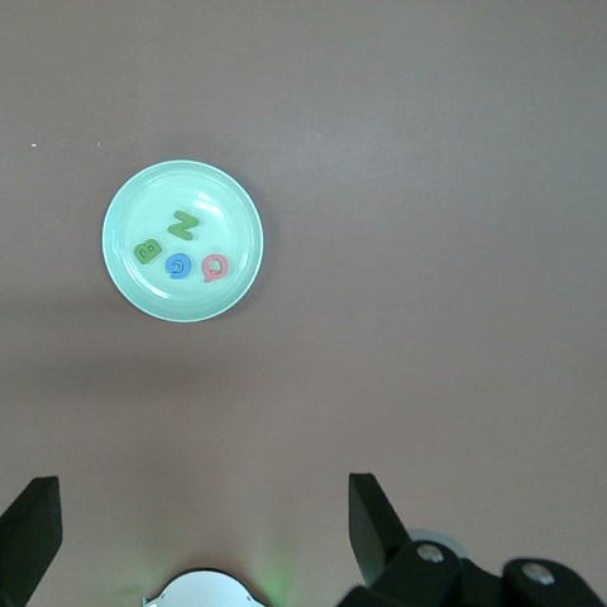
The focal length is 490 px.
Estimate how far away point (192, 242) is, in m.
0.622
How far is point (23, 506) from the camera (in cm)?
12.8
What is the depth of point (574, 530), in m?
0.690
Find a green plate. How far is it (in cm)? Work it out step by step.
Location: (181, 230)
Edges: (182, 161), (182, 321)
Size in pixels = 321 - 161 = 160 px
Actual size: about 19.8 cm
Depth = focal length * actual size / size in pixels = 490 * 19.8 / 160 = 60.6 cm
